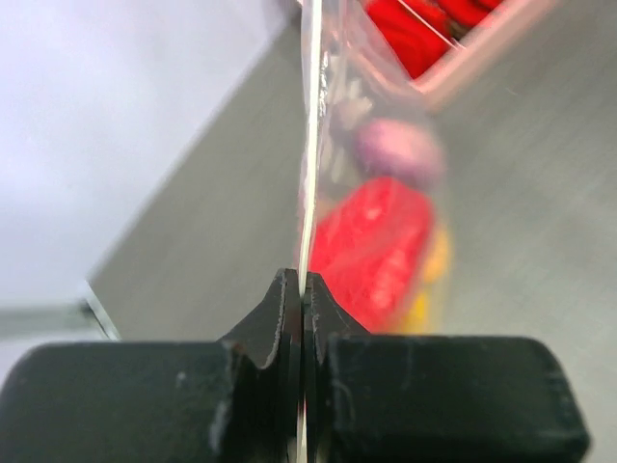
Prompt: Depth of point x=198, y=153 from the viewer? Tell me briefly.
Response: That's 19.2 inches.

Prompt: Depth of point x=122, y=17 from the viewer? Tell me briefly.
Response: That's 13.5 inches.

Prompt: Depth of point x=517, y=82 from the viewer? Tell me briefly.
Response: That's 13.9 inches.

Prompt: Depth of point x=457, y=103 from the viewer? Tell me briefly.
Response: That's 14.6 inches.

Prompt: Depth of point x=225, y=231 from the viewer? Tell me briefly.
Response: That's 18.1 inches.

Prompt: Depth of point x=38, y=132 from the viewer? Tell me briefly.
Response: That's 14.4 inches.

